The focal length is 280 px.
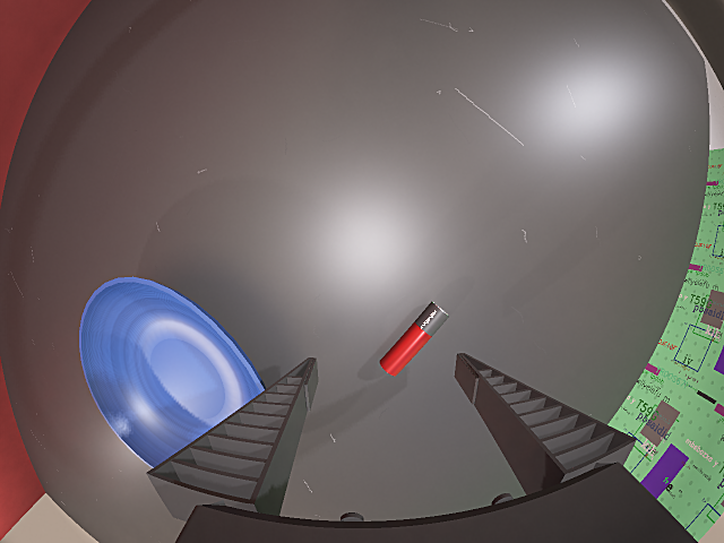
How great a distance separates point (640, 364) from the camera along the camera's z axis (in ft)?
0.608

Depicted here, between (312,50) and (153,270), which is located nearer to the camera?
(312,50)

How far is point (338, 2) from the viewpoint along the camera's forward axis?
0.139 meters

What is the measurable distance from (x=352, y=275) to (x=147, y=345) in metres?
0.171

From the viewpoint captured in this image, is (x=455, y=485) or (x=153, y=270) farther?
(x=455, y=485)

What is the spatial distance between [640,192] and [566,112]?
10.9 cm

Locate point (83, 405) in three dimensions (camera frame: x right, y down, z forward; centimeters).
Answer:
(-33.1, 15.9, 19.1)

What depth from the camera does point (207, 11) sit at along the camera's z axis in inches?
5.34

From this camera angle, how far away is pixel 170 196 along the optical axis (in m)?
0.160

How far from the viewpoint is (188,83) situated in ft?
0.482

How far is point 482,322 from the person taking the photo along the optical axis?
0.174m

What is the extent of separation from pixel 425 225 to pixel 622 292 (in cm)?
19.5

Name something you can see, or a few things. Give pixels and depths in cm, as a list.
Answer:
- bowl [161, 367]: 17.5 cm
- battery [413, 339]: 16.1 cm

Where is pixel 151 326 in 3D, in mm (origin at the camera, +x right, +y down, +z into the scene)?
(-158, 41, 168)

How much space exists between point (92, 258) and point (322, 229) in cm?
21.0

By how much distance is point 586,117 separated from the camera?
0.151 m

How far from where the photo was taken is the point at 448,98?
152 mm

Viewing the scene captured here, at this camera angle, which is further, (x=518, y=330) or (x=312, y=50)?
(x=518, y=330)
